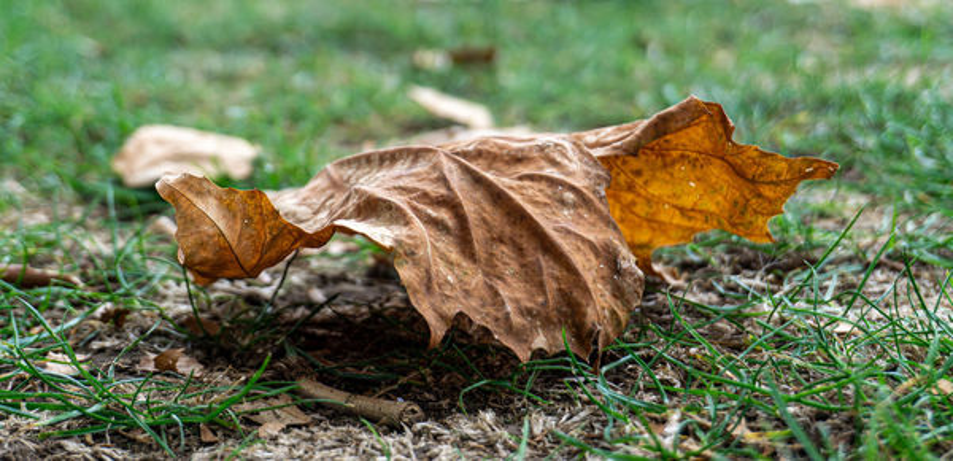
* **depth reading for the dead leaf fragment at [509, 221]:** 265 mm
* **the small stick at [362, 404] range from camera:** 265 mm
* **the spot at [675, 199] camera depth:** 297 mm
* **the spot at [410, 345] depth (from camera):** 294 mm
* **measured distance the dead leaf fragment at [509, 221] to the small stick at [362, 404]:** 56 mm
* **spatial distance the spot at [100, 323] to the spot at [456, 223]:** 116 mm
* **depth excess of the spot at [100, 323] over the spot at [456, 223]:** 50 mm
